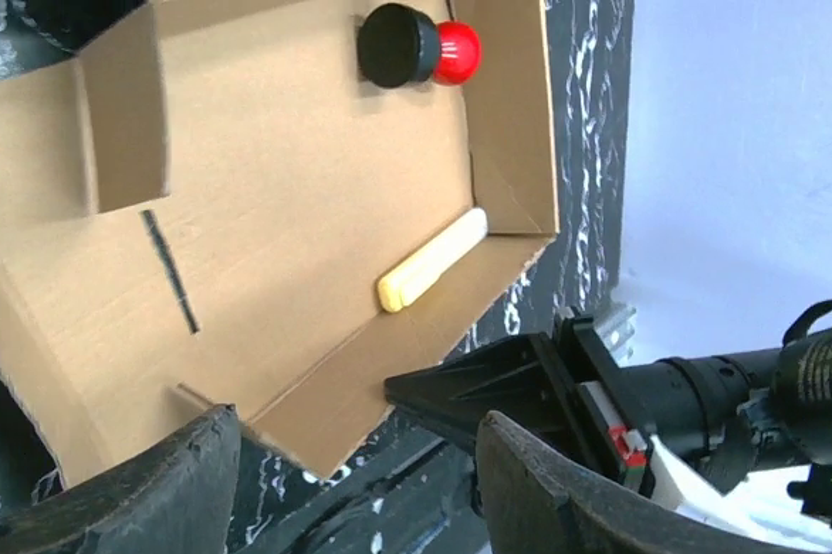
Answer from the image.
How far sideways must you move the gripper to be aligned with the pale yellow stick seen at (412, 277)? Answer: Right 1.3 inches.
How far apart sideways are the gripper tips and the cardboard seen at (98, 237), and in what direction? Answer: Left 4.1 inches.
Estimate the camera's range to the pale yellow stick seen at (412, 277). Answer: About 15.2 inches.
